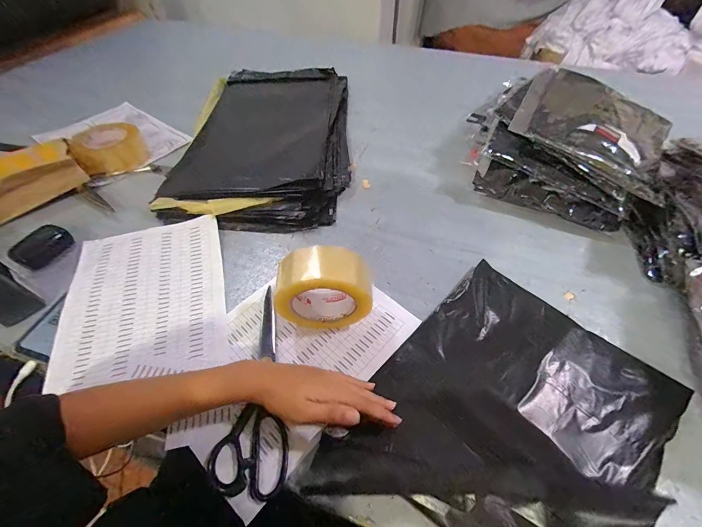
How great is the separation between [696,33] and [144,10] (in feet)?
7.062

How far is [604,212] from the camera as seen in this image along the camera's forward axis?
50.9 cm

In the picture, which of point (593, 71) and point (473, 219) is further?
point (593, 71)

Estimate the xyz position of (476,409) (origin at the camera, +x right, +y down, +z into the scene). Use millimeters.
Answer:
(141, 163, 354)

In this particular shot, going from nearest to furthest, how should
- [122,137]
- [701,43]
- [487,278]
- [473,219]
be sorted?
[487,278] < [473,219] < [122,137] < [701,43]

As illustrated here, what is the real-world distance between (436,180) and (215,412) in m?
0.535

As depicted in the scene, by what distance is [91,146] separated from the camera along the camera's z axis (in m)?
0.687

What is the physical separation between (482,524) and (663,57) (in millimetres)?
1938

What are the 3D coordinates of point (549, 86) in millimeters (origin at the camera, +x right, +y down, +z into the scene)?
(349, -311, 558)

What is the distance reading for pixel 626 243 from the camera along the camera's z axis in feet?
1.676

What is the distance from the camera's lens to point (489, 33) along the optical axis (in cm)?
181.8

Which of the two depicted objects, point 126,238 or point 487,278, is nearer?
point 487,278

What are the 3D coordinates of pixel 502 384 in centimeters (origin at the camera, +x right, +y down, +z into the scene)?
(17.8, 14.2, 37.1)

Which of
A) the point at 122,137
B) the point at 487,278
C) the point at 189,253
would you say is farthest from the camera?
the point at 122,137

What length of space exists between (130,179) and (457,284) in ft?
2.343

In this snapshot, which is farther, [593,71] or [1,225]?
[593,71]

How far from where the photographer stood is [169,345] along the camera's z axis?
16.72 inches

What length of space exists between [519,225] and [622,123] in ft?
0.717

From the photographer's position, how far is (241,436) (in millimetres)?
350

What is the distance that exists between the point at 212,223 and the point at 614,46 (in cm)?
180.7

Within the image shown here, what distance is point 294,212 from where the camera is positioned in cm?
54.4

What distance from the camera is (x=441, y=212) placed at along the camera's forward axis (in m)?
0.577

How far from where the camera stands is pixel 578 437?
33.0cm
